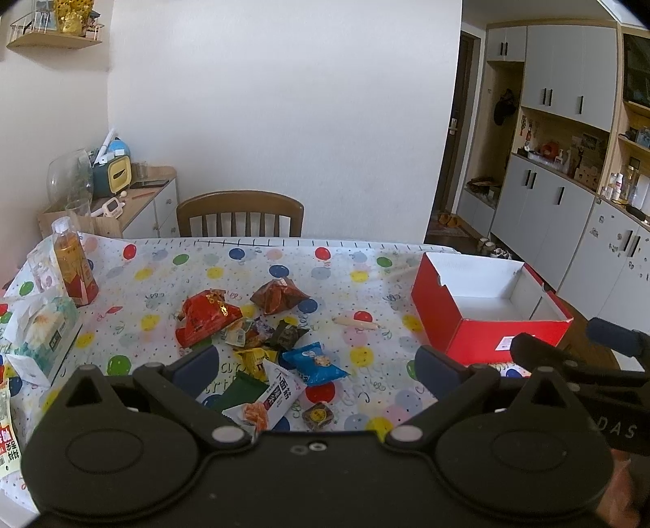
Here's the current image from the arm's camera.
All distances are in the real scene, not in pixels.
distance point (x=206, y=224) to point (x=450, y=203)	2845 mm
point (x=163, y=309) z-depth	523 mm
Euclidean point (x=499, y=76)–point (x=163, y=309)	3494 mm
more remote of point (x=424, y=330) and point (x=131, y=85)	Point (x=131, y=85)
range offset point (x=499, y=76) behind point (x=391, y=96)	1058 mm
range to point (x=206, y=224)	1031 mm
